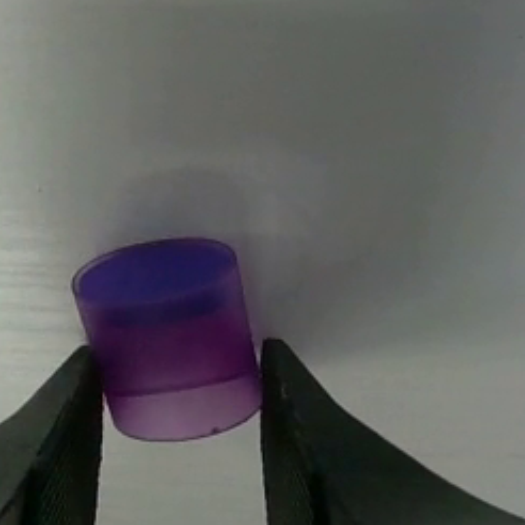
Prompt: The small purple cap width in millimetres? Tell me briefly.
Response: Width-wise, the small purple cap comes in at 25 millimeters.

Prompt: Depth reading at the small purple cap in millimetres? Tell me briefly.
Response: Relative to the camera, the small purple cap sits at a depth of 130 millimeters.

